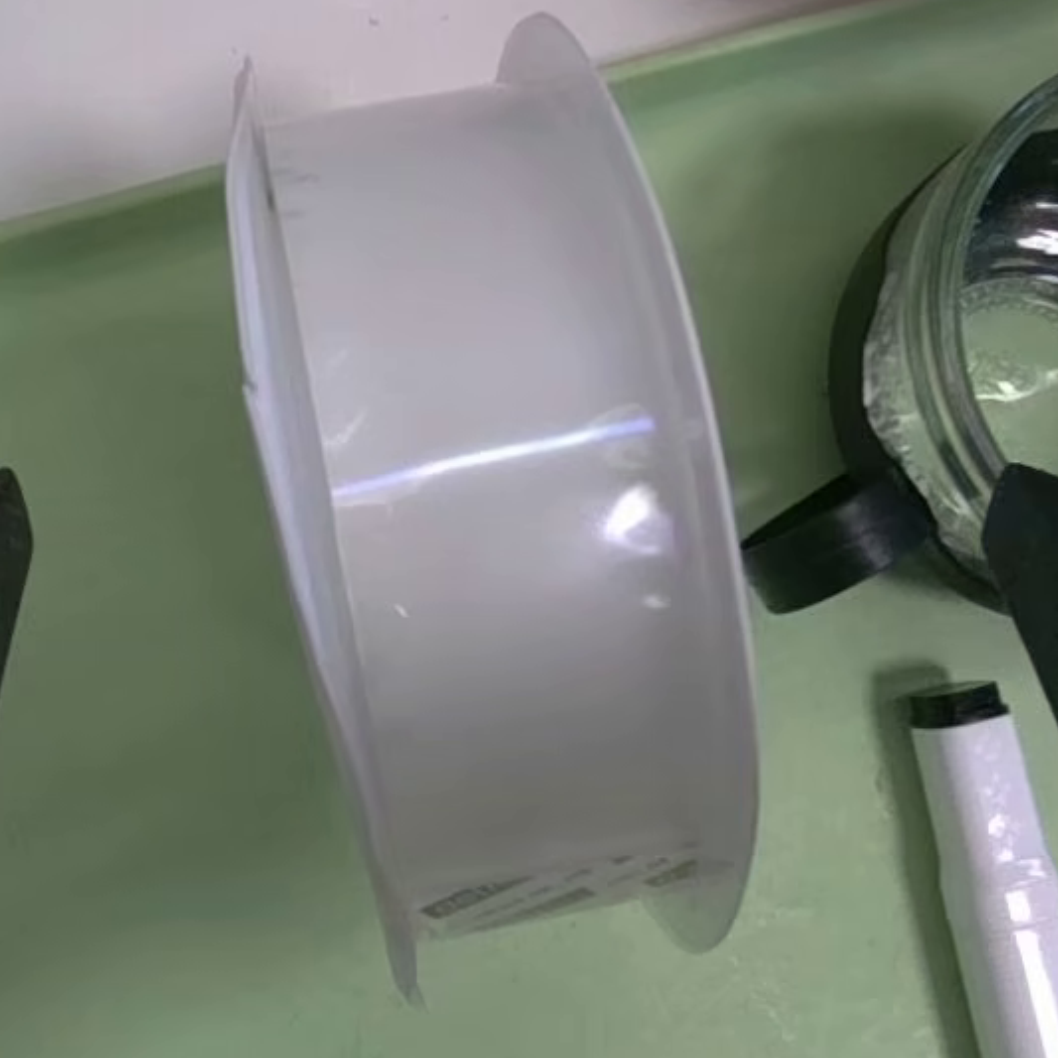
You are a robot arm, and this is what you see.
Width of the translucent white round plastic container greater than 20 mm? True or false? True
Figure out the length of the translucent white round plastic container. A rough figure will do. The true length of the translucent white round plastic container, not its pixel size, is 80 mm.
